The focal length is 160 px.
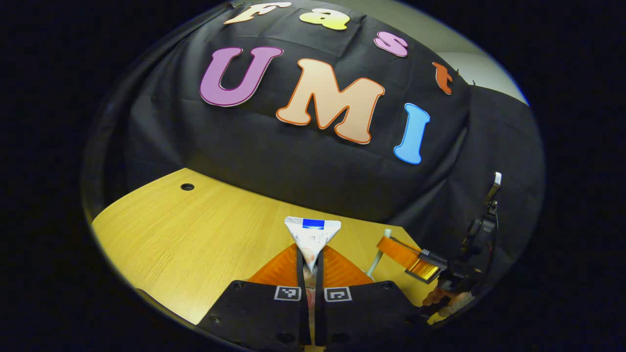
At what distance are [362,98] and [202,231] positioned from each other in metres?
0.658

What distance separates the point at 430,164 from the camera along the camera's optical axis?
0.556m

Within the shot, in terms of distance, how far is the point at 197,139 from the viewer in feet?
1.532

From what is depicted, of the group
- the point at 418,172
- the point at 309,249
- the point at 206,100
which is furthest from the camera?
the point at 418,172

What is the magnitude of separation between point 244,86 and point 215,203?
45.3 cm

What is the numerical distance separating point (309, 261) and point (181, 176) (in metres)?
0.650

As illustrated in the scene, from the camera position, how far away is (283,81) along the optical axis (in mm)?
408

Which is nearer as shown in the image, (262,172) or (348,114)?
(348,114)

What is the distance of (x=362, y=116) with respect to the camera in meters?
0.471

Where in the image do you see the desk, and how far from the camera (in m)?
[195, 234], 0.283 m

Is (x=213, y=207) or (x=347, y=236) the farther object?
(x=347, y=236)

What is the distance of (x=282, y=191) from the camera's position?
580 millimetres

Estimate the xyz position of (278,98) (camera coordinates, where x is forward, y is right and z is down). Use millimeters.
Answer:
(434, -114, -300)

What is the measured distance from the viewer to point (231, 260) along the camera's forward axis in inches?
10.56

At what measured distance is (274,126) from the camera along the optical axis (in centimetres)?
47.7

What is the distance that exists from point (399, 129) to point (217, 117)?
26.09 inches

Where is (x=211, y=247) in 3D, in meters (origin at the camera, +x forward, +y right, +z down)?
(0.276, -0.237, 0.179)

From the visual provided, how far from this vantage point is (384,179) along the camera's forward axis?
0.570 m
